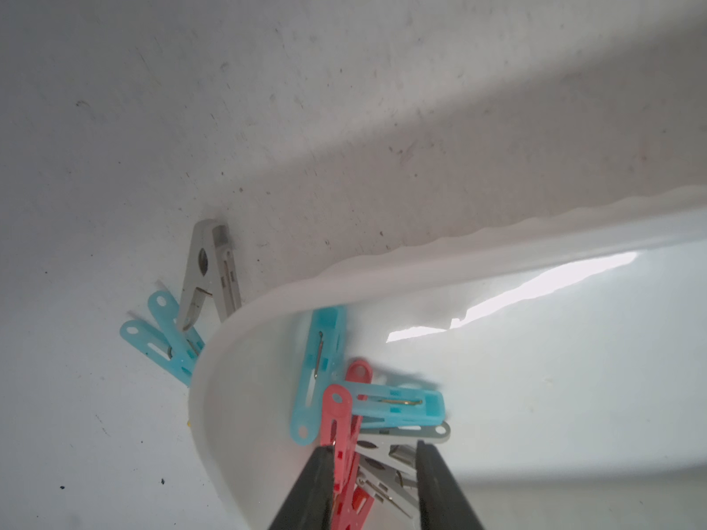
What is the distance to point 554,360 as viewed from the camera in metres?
0.14

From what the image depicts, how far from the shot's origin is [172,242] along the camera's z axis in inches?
5.63

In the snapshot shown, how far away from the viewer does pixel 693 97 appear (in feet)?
0.33

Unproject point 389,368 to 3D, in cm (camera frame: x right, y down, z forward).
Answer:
(1.8, 4.8, 14.7)

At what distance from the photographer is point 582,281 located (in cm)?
12.2

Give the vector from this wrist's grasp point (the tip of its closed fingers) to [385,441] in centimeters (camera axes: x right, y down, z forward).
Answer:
(1.6, 2.5, 4.7)

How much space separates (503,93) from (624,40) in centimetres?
3.7

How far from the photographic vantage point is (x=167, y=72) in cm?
12.1

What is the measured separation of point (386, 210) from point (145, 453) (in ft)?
0.74

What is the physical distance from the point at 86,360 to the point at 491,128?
244 mm

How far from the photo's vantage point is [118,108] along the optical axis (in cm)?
12.8

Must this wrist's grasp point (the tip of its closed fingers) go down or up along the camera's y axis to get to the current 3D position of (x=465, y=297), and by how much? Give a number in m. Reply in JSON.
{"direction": "up", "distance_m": 0.041}

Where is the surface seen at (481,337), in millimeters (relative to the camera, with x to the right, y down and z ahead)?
(59, 31, 136)

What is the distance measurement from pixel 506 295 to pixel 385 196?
6.5cm

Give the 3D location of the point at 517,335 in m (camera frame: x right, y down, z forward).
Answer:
(0.074, 0.030, 0.134)

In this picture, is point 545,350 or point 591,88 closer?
point 591,88

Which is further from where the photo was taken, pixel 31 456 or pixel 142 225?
pixel 31 456

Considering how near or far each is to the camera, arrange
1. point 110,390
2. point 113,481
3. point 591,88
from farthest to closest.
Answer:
point 113,481 → point 110,390 → point 591,88

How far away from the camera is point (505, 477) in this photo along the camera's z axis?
0.518ft

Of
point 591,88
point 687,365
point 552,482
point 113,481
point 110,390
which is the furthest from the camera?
point 113,481

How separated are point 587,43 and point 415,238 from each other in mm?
81

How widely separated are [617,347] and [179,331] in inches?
8.07

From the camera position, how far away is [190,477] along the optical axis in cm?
20.2

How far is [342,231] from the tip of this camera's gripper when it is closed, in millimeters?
77

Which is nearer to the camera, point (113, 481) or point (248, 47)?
point (248, 47)

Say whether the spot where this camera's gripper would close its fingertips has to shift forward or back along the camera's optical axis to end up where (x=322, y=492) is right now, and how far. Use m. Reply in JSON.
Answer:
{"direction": "back", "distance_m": 0.024}

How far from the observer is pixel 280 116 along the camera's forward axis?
4.73 inches
